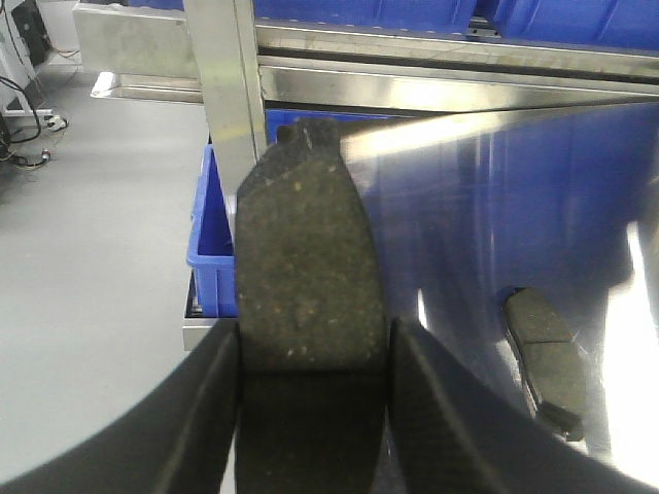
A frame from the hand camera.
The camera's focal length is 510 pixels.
Relative to the camera, point <136, 140> is deeper than the table at <453, 221> by 1.522 meters.
Relative to the camera, point <131, 385> is deeper than point <337, 100> by 0.620 meters.
Relative to the camera, point <379, 128> is deeper than point <565, 255> by 0.150 meters.
Relative to the camera, point <44, 34> is deeper than point <473, 79> by 1.808 meters.
Measured point to point, the table at <453, 221> and point <136, 140> are 1.758 meters apart.
